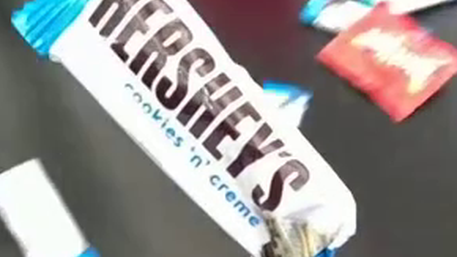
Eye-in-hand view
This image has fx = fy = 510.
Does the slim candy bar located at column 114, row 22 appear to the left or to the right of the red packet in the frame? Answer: Left.
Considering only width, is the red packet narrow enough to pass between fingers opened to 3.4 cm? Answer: No.
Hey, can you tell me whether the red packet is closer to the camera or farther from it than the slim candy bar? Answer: Farther.
